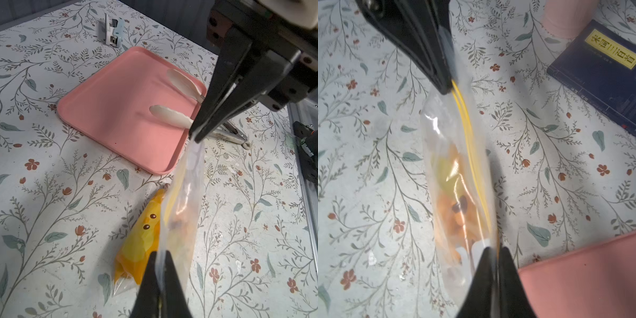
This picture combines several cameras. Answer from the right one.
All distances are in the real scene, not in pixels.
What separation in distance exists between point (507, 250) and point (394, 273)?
0.193 m

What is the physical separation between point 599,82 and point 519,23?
0.189m

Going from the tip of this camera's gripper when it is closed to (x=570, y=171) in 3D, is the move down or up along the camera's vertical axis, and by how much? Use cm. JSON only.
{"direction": "up", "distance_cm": 3.3}

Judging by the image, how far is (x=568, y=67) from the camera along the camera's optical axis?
0.278m

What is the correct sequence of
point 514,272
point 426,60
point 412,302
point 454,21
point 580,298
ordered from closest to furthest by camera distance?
point 514,272
point 426,60
point 580,298
point 412,302
point 454,21

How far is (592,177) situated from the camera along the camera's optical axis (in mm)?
227

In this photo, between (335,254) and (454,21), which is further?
(454,21)

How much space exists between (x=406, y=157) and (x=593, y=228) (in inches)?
10.51

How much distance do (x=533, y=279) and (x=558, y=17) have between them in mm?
376

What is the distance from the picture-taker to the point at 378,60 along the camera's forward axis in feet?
1.117

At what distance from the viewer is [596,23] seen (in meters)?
0.287

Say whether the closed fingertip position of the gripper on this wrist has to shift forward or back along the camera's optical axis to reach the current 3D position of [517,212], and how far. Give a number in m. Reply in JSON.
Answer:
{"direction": "forward", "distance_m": 0.132}

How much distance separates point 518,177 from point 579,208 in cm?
8.7

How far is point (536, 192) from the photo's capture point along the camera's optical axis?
0.232 m

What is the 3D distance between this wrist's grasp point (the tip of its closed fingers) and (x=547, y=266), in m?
0.144

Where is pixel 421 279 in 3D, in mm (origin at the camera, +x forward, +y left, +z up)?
(219, 63, -131)

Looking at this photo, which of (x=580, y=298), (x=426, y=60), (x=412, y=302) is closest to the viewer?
(x=426, y=60)

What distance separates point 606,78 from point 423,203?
0.328 meters

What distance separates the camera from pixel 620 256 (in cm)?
19.3

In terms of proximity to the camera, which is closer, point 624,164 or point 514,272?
point 514,272

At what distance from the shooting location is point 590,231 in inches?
8.17

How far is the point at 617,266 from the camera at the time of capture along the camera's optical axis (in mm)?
191

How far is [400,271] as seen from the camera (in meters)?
0.225

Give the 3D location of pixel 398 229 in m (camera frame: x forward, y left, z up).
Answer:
(0.241, 0.098, -0.083)

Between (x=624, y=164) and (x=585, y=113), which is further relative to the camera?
(x=585, y=113)

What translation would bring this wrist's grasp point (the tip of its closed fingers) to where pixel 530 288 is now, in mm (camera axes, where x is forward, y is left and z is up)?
(102, -48, -88)

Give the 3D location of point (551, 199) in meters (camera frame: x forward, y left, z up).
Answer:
(0.226, -0.099, -0.050)
